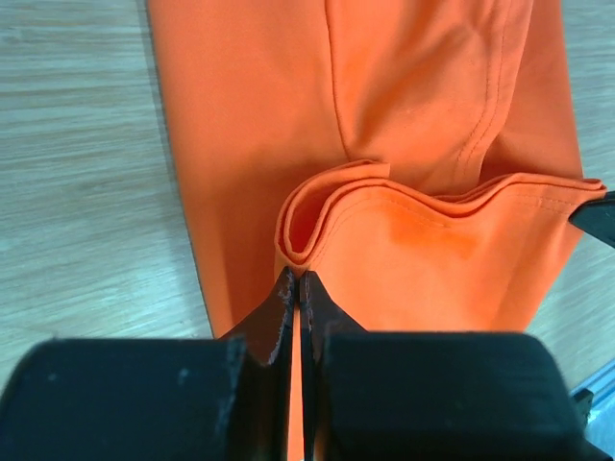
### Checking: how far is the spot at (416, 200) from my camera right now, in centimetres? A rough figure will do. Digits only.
21

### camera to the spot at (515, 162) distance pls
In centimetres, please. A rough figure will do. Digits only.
23

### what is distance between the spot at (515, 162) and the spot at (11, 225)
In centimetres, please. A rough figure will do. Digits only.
27

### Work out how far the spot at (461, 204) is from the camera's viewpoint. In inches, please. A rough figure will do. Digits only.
9

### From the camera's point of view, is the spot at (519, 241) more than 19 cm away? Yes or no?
yes

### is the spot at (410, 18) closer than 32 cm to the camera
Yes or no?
yes

